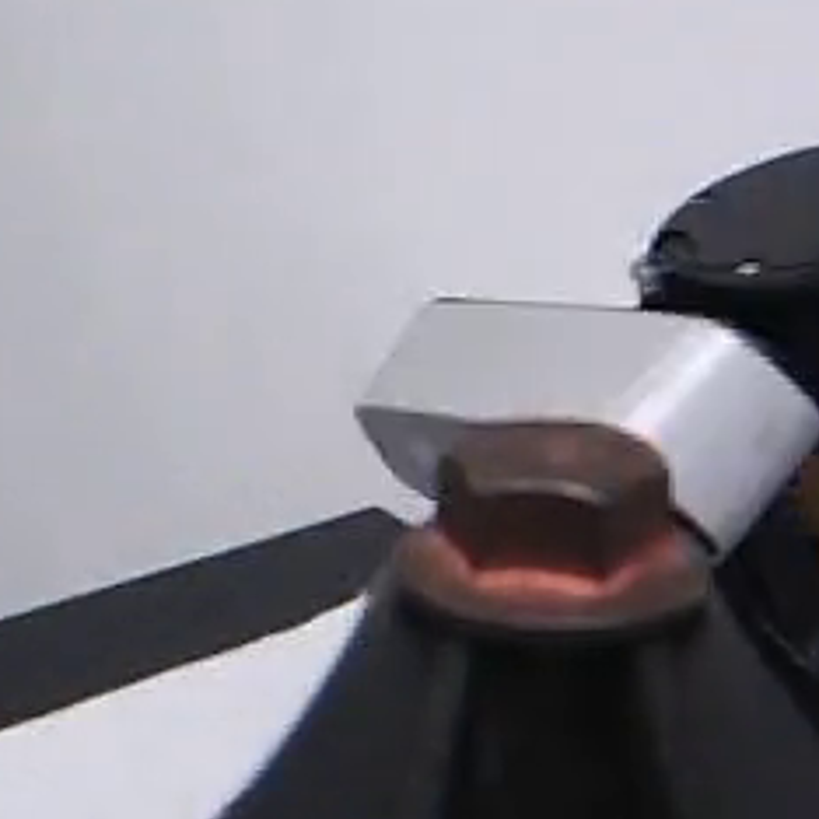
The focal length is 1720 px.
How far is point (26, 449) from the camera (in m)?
1.205
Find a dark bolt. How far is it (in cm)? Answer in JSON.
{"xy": [533, 495], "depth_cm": 10.7}
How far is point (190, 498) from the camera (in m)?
1.113
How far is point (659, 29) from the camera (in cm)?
87.1
